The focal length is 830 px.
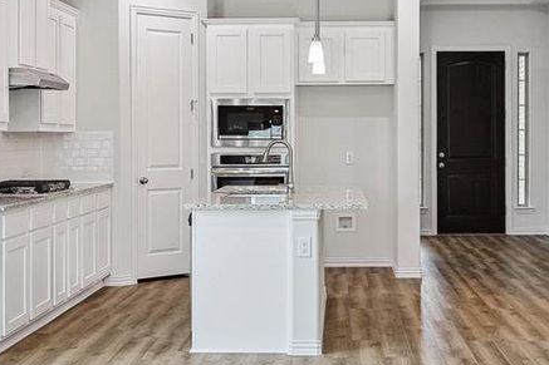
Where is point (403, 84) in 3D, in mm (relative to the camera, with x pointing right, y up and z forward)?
(1171, 886, 7404)

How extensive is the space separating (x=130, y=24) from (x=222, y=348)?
3325 millimetres

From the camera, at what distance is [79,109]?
719 cm

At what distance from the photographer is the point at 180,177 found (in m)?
7.44

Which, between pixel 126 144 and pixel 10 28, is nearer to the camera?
pixel 10 28

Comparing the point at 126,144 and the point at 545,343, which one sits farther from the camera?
the point at 126,144

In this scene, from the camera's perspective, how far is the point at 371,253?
7962mm

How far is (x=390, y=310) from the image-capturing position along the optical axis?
609 centimetres

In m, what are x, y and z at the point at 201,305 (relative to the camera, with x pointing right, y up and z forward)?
(-0.43, -0.73, 5.00)

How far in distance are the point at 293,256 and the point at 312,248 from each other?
0.12 metres

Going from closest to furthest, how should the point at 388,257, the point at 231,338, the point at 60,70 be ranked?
the point at 231,338 → the point at 60,70 → the point at 388,257

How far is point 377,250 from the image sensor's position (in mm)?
7966

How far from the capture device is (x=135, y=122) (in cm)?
719

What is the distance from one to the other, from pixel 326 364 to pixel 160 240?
3.02 meters

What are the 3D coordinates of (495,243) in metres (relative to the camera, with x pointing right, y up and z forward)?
(2.53, -0.70, 9.42)

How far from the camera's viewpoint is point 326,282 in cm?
717

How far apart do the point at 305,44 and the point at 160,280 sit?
99.4 inches

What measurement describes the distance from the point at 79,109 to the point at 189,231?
1.46m

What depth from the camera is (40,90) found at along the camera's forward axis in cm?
628

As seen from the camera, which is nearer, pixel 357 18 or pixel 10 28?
pixel 10 28

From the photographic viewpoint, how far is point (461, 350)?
16.3 ft

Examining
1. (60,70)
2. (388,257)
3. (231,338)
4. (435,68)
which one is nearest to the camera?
(231,338)

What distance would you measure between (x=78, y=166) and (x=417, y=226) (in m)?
3.04
